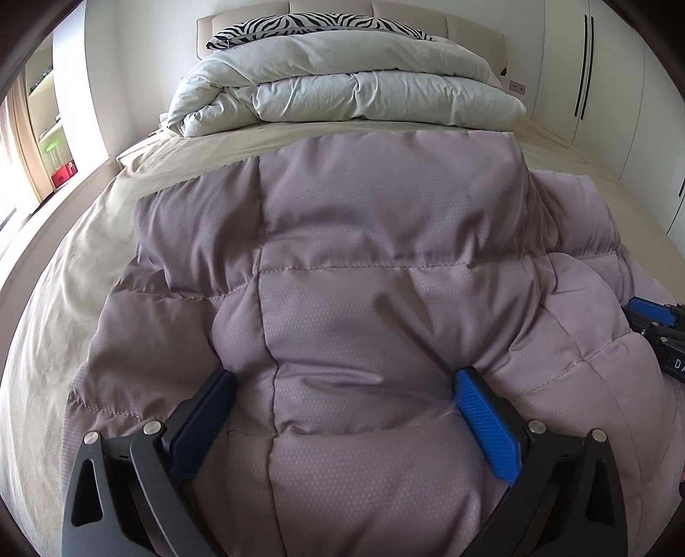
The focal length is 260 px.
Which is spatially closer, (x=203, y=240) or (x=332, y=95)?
(x=203, y=240)

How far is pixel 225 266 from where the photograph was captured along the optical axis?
4.44 inches

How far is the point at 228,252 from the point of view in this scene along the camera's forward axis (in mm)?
111

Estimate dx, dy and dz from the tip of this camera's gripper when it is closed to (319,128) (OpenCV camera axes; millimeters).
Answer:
(-46, -363, 306)

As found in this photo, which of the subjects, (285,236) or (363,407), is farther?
(285,236)

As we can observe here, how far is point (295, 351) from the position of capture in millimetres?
94

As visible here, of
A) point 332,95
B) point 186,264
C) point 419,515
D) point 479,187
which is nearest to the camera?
point 419,515

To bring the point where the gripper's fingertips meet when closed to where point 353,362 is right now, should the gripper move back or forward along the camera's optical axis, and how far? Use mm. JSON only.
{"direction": "back", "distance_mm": 41}

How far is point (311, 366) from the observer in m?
0.094

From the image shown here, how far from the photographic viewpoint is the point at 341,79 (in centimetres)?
46.2

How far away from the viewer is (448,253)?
10.2 centimetres

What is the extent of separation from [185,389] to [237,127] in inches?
26.54

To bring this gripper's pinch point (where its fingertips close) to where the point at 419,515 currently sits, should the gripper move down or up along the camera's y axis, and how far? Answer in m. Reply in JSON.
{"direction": "down", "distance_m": 0.037}

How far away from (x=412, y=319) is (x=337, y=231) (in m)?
0.046

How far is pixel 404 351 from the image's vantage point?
93mm

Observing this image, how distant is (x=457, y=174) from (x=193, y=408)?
0.449 ft

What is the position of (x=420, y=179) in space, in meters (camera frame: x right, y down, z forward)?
(0.032, -0.048, 0.097)

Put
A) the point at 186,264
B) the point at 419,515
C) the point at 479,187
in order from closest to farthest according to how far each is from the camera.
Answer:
the point at 419,515, the point at 479,187, the point at 186,264

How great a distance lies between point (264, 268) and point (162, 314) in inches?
2.39

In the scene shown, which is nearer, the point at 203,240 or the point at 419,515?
the point at 419,515

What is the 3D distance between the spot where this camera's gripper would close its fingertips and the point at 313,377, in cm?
3.9

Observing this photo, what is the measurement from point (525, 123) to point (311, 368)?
1344 mm

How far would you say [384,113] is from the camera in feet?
1.710

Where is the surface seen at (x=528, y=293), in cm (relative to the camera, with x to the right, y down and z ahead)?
(8.8, -0.1, 10.1)

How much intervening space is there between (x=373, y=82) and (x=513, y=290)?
0.618 m

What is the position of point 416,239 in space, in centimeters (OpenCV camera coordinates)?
(3.0, -2.3, 10.2)

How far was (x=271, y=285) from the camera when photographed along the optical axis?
0.102 meters
